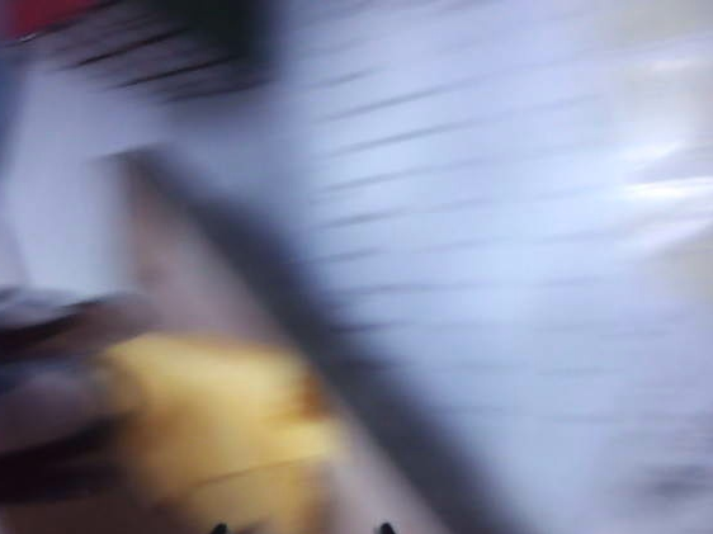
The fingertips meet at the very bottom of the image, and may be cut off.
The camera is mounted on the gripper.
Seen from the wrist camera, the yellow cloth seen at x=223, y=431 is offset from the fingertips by three centimetres to the left.
